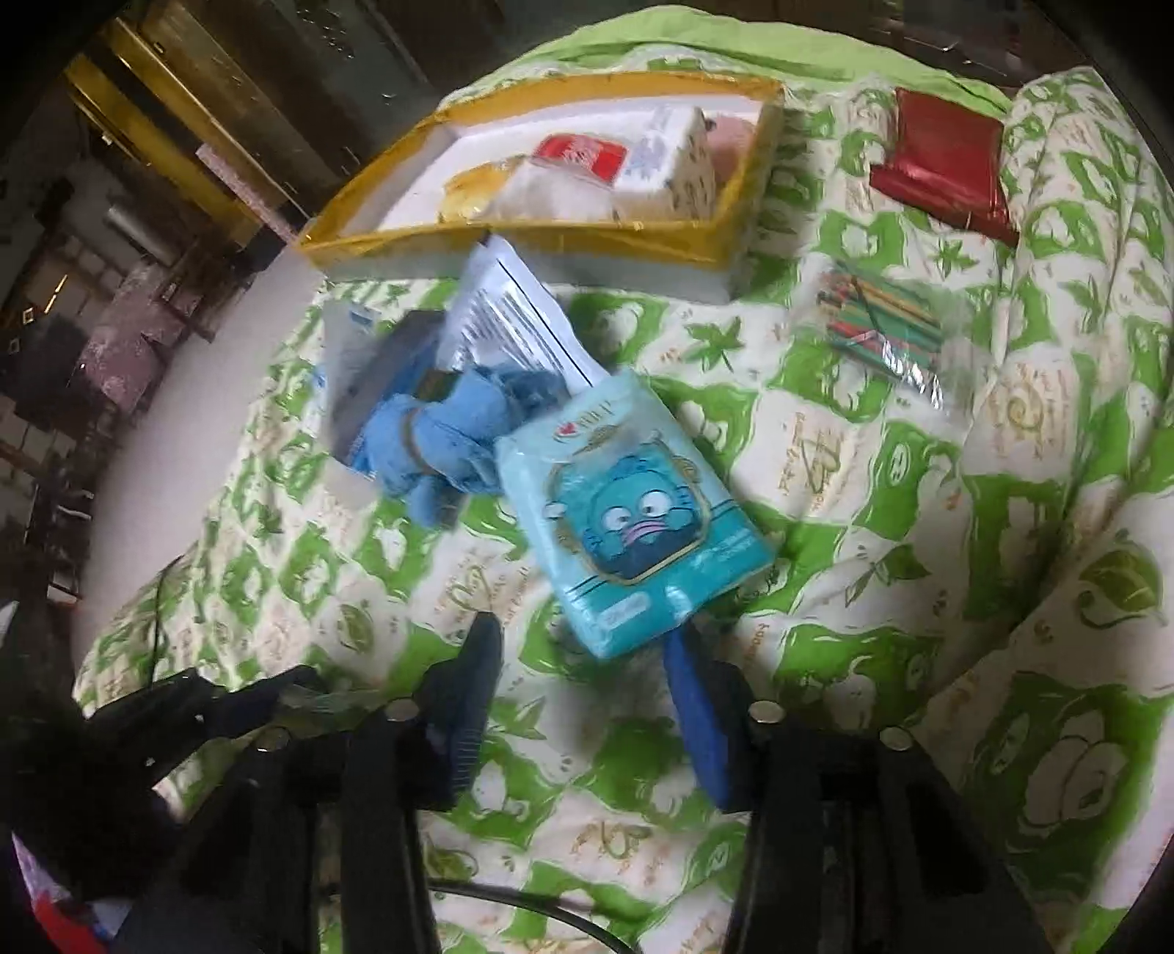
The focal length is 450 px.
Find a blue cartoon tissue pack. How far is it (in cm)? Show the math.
Pixel: (633, 531)
Edges: (538, 560), (707, 464)
Size in the image = sqrt((707 - 538)^2 + (560 - 464)^2) = 194 px
True size ≈ 5.4 cm
Depth = focal length * true size / size in the image = 450 * 5.4 / 194 = 12.5 cm
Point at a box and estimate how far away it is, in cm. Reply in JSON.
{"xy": [397, 210], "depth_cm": 28.4}
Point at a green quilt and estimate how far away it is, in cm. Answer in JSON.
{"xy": [878, 597], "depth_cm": 9.4}
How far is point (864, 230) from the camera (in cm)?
14.9
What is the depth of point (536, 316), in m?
0.157
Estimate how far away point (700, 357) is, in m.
0.158
